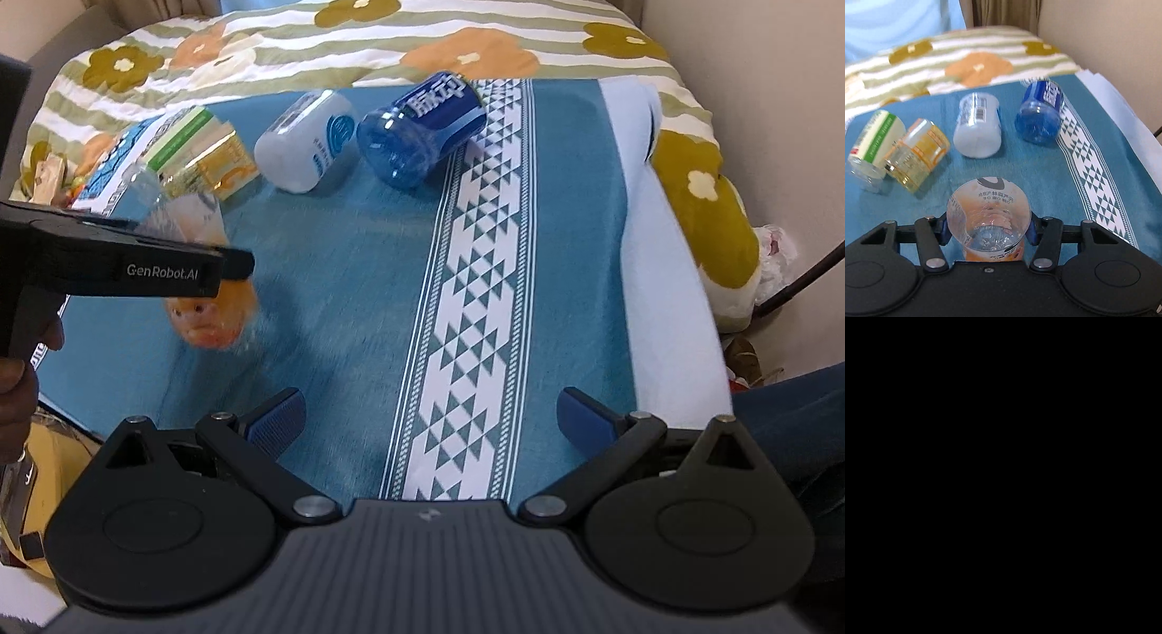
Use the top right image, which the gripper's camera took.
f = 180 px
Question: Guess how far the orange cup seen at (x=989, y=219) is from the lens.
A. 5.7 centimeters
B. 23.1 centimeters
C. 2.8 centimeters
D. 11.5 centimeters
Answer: D.

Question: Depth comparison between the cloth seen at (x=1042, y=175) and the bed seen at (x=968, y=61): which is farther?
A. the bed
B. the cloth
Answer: A.

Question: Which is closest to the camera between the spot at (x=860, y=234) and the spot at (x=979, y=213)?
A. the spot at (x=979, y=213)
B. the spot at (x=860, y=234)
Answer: A.

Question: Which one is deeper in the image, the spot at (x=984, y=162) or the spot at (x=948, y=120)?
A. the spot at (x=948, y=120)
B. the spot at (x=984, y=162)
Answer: A.

